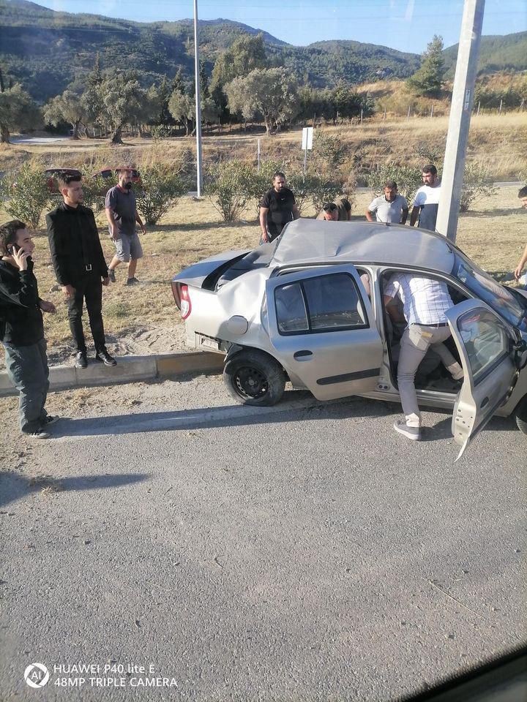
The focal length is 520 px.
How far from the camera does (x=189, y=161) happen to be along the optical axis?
37.3 metres

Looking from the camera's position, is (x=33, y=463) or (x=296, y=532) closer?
(x=296, y=532)

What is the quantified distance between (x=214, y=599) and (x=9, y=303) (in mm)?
2581

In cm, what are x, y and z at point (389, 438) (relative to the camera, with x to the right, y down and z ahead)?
(102, 71, 418)

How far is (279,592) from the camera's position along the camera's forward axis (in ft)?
8.91

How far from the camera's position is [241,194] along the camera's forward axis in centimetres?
1466

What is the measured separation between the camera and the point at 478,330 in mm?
3381

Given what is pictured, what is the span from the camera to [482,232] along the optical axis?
497 inches

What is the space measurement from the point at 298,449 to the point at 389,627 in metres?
1.69

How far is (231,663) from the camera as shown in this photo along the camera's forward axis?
2.33m

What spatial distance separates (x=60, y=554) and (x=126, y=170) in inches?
241

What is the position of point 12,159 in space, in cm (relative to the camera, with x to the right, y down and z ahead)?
(-1795, -1367, 3681)

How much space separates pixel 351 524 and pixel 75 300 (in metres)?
3.28

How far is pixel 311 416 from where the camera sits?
4.56 m

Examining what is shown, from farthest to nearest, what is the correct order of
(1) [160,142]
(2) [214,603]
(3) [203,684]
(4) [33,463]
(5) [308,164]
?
(1) [160,142]
(5) [308,164]
(4) [33,463]
(2) [214,603]
(3) [203,684]

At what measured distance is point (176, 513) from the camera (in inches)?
131

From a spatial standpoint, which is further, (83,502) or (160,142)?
(160,142)

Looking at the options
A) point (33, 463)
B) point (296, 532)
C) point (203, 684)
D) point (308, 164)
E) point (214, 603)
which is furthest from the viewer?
point (308, 164)

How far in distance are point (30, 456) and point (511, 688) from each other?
11.2ft

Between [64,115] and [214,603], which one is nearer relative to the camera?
[214,603]

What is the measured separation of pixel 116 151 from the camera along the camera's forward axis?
38.5 meters

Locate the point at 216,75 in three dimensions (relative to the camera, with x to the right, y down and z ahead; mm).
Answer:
(-5294, -30902, 57812)

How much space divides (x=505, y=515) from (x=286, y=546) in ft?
4.70
